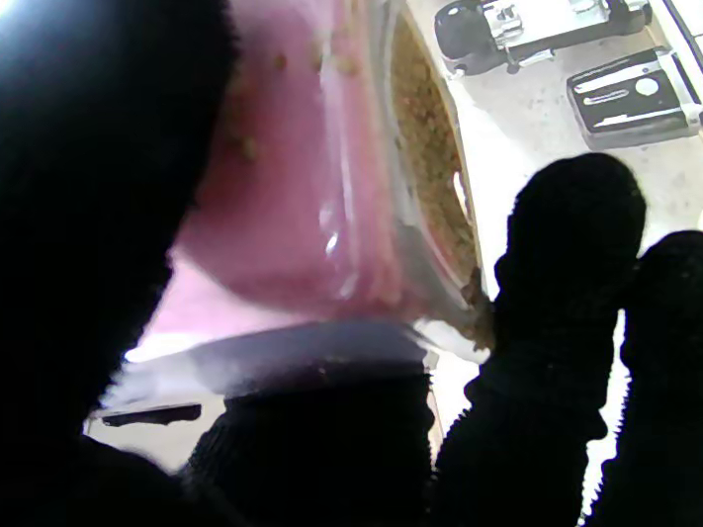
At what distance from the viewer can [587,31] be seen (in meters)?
0.654

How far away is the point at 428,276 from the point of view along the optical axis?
3.10 inches

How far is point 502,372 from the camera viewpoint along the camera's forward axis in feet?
0.335

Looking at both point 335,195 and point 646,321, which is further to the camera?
point 646,321

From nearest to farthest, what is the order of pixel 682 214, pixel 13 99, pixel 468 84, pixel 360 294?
pixel 13 99, pixel 360 294, pixel 682 214, pixel 468 84

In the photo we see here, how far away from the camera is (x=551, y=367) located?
0.324ft

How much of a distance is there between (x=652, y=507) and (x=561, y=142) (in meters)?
0.560

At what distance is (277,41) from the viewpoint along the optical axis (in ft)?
0.253

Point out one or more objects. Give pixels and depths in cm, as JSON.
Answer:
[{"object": "pink box", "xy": [320, 165], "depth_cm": 7.3}]

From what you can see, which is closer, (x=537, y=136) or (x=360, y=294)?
(x=360, y=294)

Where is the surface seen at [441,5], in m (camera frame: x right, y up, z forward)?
(0.120, 0.349, 0.735)

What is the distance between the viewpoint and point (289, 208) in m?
0.075

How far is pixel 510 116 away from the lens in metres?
0.622

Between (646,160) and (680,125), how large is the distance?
0.058 metres

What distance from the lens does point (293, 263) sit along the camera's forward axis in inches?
2.92

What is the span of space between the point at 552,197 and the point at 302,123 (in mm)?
48

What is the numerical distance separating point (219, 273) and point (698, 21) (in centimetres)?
71.1

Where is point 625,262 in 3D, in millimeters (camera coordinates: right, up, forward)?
(47, 0, 95)
